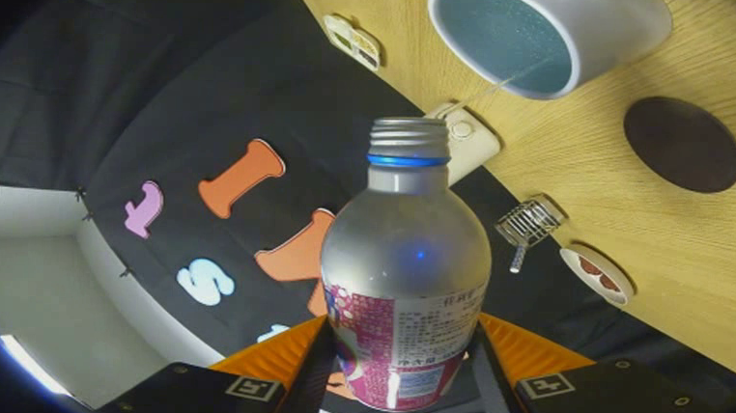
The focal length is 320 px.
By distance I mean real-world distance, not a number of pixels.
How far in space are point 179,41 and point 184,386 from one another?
95.9 centimetres

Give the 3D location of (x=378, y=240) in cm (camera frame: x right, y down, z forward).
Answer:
(0.3, 1.2, 9.7)

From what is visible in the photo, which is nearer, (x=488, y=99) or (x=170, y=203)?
(x=488, y=99)

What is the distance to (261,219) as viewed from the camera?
0.831m

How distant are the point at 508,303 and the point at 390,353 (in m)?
0.838

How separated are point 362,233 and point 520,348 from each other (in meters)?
0.080

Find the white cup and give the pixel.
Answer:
[552,22]

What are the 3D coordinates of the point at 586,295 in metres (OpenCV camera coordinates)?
(0.675, 0.321, 0.777)

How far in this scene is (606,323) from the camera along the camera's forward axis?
756 mm

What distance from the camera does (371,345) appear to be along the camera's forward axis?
0.346 ft

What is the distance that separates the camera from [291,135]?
2.601 feet

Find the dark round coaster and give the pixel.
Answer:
(682, 145)

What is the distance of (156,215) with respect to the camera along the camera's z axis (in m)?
0.862

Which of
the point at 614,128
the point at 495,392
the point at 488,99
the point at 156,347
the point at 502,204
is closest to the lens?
the point at 495,392

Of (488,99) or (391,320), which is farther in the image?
(488,99)

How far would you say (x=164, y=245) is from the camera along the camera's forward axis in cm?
87.3

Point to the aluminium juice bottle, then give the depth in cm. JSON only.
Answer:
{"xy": [404, 274], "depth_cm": 9.3}

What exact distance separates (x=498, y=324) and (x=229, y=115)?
34.39 inches

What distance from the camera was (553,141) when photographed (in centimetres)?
27.7

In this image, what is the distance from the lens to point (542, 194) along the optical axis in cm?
43.8
